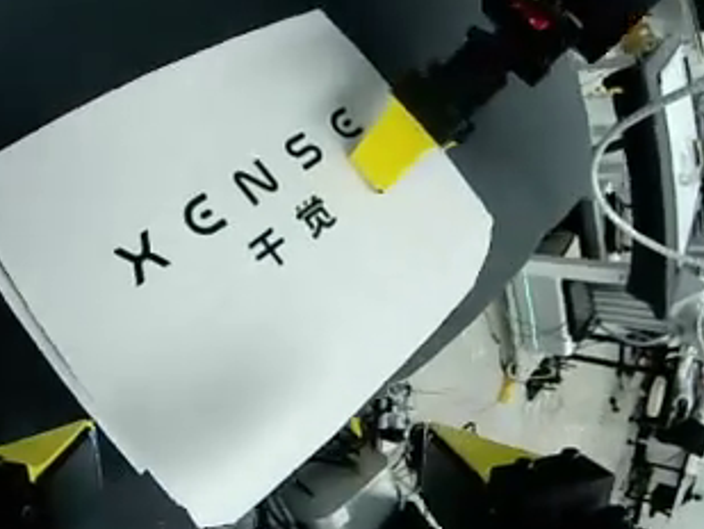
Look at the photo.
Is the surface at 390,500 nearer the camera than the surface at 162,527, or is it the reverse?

the surface at 162,527

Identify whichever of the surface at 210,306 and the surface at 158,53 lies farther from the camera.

the surface at 158,53

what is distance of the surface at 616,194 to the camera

about 201.4 centimeters

